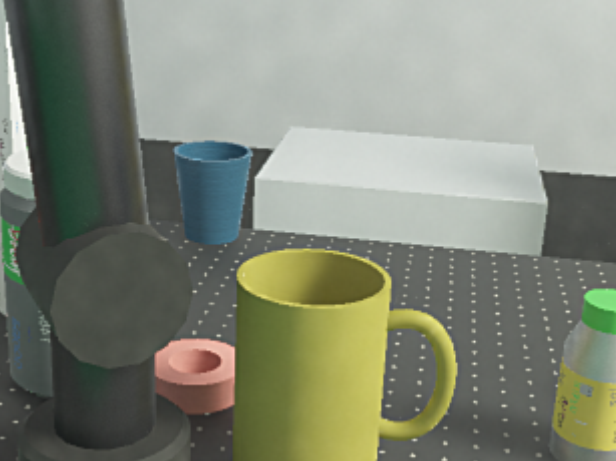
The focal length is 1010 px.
[INFO] distance from camera to the spot at pixel (x=293, y=323): 47 centimeters
[INFO] measured distance the spot at pixel (x=560, y=415) to the spot at pixel (x=213, y=205): 37 centimeters
[INFO] sensor-to-spot at pixel (x=61, y=237) distance: 44 centimeters
[INFO] the spot at pixel (x=195, y=367) camera depth: 63 centimeters
